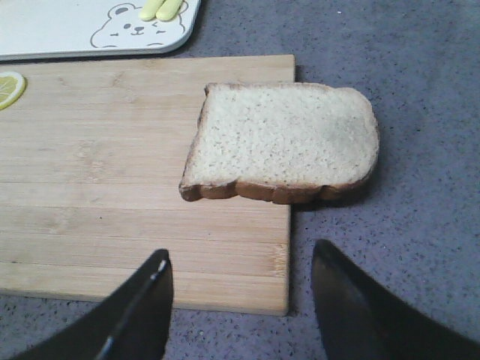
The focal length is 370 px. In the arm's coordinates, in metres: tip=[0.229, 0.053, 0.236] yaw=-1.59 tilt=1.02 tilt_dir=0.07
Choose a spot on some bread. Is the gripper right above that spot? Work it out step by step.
Bread: pixel (282, 142)
Spot straight below the gripper: (281, 358)
Gap right in the picture ≈ 0.015 m
Gap up in the picture ≈ 0.135 m
Picture right, in the arm's axes = (cos(yaw), sin(yaw)) = (cos(-1.59), sin(-1.59)) = (-0.019, -1.000)
Picture up, in the arm's axes = (-sin(yaw), cos(yaw)) = (1.000, -0.019)
Move = gap right × picture right + gap up × picture up = 0.015 × (-0.019, -1.000) + 0.135 × (1.000, -0.019) = (0.135, -0.018) m
Target = tip + move = (0.229, 0.053) + (0.135, -0.018) = (0.364, 0.035) m
Distance to move = √(0.135² + (-0.018)²) = 0.136 m
Lined up (within 0.02 m)? 0.136 ≥ 0.02, so no
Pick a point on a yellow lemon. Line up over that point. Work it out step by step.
Yellow lemon: pixel (12, 82)
Spot straight below the gripper: (281, 358)
Gap right in the picture ≈ -0.247 m
Gap up in the picture ≈ 0.257 m
Picture right, in the arm's axes = (cos(yaw), sin(yaw)) = (cos(-1.59), sin(-1.59)) = (-0.019, -1.000)
Picture up, in the arm's axes = (-sin(yaw), cos(yaw)) = (1.000, -0.019)
Move = gap right × picture right + gap up × picture up = -0.247 × (-0.019, -1.000) + 0.257 × (1.000, -0.019) = (0.262, 0.242) m
Target = tip + move = (0.229, 0.053) + (0.262, 0.242) = (0.491, 0.295) m
Distance to move = √(0.262² + 0.242²) = 0.357 m
Lined up already (within 0.02 m)? 0.357 ≥ 0.02, so no
